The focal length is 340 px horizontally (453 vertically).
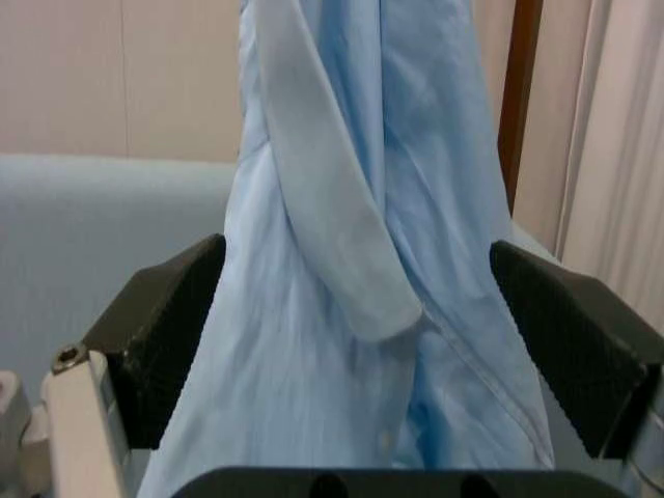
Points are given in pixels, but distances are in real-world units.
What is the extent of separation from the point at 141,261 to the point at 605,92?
3.586 ft

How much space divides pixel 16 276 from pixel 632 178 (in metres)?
1.24

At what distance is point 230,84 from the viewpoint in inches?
23.90

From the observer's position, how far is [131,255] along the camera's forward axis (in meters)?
0.45

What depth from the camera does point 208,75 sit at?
58.7 centimetres

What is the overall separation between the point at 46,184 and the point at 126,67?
20.3cm

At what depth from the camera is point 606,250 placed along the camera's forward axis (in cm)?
88.8

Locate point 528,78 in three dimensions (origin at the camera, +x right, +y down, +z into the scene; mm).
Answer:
(420, -273, 702)

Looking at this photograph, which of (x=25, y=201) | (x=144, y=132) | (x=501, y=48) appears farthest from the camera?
(x=501, y=48)

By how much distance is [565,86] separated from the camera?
88.8 centimetres

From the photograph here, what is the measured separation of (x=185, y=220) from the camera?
47.0 centimetres

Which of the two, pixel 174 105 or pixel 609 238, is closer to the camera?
pixel 174 105

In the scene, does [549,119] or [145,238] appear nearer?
[145,238]

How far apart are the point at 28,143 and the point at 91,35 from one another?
0.16m

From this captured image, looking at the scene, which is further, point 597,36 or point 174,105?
point 597,36

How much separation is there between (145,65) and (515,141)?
2.327 ft

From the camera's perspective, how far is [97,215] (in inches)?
17.00

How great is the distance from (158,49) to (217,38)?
97mm

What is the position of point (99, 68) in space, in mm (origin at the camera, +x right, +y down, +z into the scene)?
(-364, -216, 528)

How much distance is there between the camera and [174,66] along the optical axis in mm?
567

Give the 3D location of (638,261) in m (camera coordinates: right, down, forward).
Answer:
(0.792, 0.020, 0.855)

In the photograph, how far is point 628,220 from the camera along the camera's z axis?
85.5 centimetres

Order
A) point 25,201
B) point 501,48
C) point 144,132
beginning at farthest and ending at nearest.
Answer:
point 501,48
point 144,132
point 25,201
